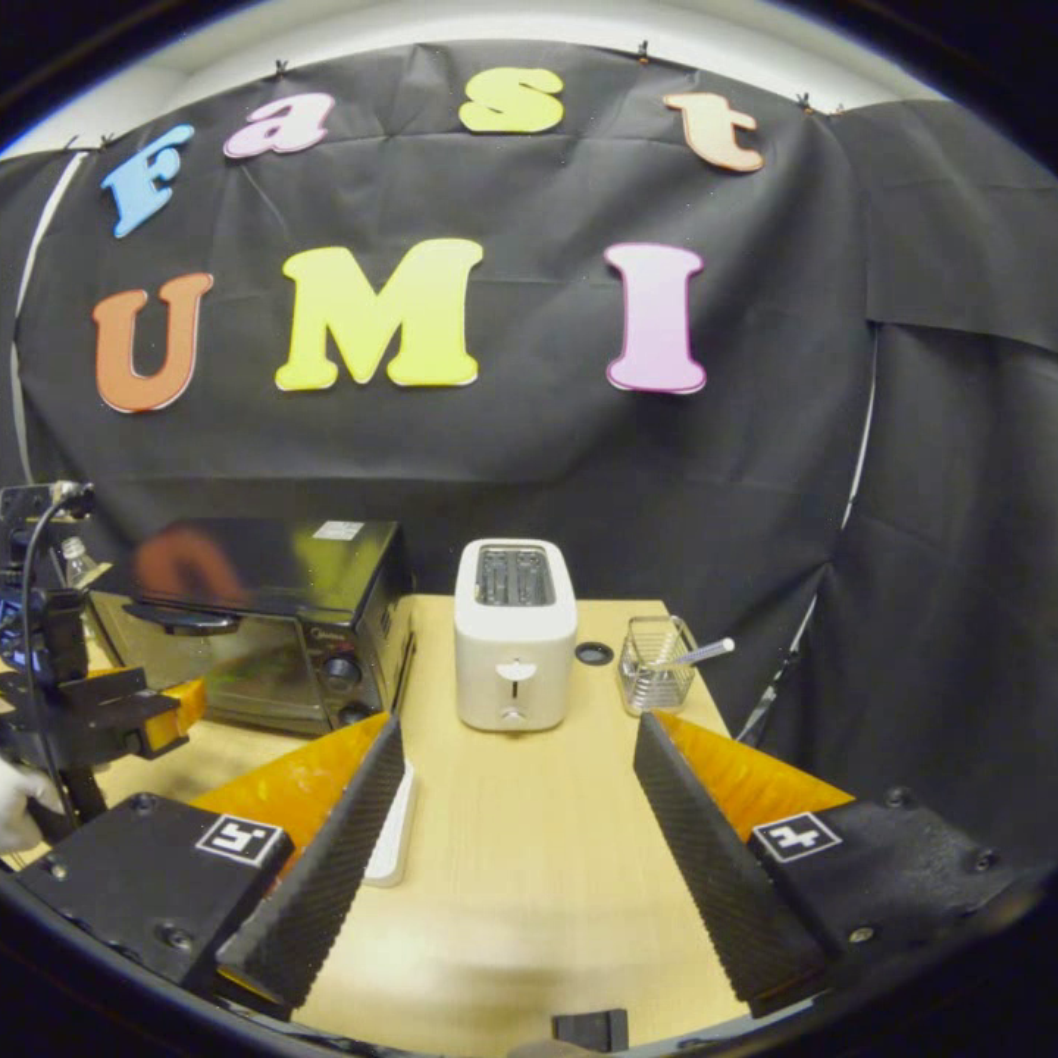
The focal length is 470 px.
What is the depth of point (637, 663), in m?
0.474
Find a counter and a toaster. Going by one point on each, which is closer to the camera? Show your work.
Counter: pixel (525, 823), depth: about 34.3 cm
Toaster: pixel (513, 632), depth: about 39.6 cm
Depths: 34.3 < 39.6
Closer: counter
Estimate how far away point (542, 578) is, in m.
0.485
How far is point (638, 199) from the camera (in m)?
0.549
